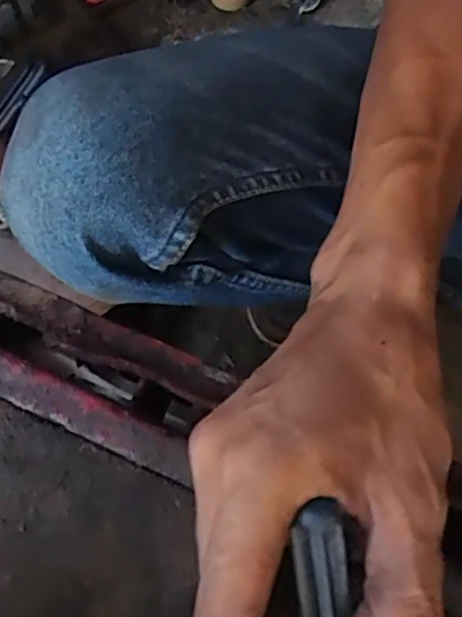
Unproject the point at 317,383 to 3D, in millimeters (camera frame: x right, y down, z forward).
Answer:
(28, 24, 212)

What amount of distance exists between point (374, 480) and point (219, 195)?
136 mm

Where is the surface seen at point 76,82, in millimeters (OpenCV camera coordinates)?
(-70, -103, 264)

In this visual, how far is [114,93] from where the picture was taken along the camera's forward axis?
0.255m

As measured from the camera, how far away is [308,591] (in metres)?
0.203

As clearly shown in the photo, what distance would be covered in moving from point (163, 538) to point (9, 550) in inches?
2.79

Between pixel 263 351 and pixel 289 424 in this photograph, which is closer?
pixel 289 424

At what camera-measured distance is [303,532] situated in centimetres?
20.0

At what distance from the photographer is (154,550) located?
29.6 centimetres

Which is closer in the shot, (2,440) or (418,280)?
(418,280)

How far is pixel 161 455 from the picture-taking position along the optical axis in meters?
0.304

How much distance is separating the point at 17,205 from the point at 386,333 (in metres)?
0.169

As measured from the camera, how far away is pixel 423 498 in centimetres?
20.5

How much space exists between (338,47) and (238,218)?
0.129 meters

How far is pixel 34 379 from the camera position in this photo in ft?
1.028

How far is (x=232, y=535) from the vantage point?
19.0cm

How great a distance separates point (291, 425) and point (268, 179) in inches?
5.12

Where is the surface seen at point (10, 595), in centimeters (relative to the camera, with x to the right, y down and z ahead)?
(-10.0, 12.7, 28.8)

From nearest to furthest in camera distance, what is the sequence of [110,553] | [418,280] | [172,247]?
[418,280] → [172,247] → [110,553]

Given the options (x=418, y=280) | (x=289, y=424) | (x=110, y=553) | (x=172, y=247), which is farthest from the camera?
(x=110, y=553)

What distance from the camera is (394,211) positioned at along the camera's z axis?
258mm

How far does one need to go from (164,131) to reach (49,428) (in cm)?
15.8

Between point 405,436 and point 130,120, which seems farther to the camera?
point 130,120
